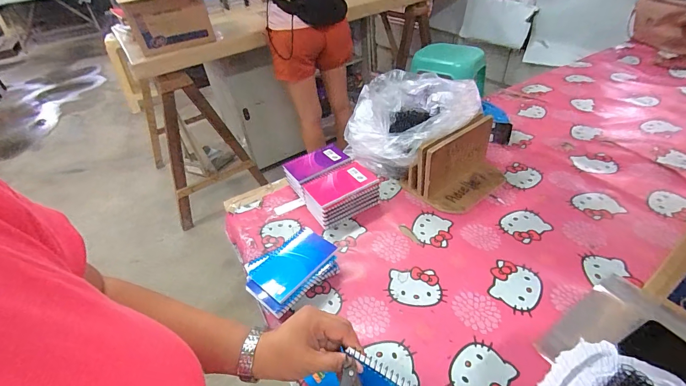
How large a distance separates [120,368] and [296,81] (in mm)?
1393

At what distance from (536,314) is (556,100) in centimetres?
70.1

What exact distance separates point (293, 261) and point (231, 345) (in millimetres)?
192

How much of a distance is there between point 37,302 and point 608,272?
26.59 inches

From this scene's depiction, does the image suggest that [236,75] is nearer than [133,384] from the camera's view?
No

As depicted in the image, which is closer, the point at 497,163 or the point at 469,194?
the point at 469,194

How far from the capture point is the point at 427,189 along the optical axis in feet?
2.228

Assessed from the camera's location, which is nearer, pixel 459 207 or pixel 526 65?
pixel 459 207

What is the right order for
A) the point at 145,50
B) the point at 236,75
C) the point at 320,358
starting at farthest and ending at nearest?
the point at 236,75, the point at 145,50, the point at 320,358

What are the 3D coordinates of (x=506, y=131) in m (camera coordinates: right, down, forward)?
(0.396, -0.149, 0.809)

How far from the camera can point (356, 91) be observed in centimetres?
212.9

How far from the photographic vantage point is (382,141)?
66.5 centimetres

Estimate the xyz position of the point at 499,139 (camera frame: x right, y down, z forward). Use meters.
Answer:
(0.387, -0.132, 0.826)

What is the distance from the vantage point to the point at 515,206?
2.140 feet

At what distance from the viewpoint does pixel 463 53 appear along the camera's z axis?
1634mm

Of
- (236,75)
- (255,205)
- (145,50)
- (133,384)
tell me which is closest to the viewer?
(133,384)

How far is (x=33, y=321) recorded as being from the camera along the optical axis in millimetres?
190

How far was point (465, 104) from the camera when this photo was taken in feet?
2.106

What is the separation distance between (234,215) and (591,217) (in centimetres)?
69.0

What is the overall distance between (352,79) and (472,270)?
175.7 cm

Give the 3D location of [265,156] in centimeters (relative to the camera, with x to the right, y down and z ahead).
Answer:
(-48.8, -22.8, 208.7)

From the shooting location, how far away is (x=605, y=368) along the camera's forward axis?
340mm

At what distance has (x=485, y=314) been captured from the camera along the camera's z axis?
493 mm
